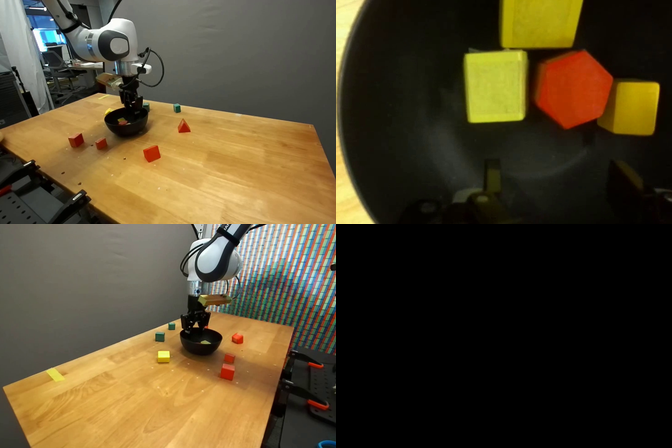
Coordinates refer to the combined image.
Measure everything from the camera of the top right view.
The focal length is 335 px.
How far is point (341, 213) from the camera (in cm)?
21.7
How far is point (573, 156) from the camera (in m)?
0.207
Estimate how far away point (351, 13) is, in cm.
17.9
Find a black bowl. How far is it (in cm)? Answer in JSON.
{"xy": [388, 100], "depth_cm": 16.5}
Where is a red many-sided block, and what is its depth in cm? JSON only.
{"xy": [573, 90], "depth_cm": 16.9}
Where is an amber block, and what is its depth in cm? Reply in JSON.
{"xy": [635, 108], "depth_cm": 17.2}
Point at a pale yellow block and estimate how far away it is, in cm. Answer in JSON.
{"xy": [496, 88], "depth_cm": 16.7}
